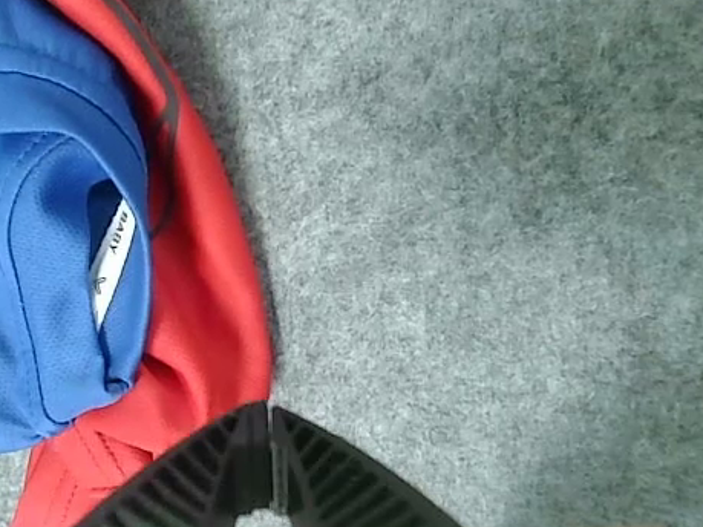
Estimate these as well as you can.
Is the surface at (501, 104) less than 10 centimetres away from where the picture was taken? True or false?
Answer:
false
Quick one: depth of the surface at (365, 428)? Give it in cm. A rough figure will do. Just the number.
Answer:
23
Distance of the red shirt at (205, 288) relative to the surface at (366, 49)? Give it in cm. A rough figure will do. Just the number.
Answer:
9
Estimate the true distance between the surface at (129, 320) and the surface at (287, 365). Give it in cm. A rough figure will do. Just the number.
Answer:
6
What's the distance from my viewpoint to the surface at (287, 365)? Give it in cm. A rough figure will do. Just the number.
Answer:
23
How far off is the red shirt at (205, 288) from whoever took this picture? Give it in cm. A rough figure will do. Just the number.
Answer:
21
